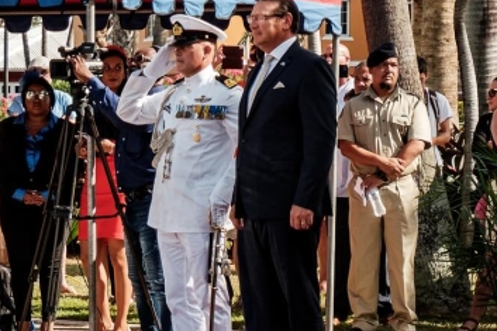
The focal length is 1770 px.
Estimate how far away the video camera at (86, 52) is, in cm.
1179.3
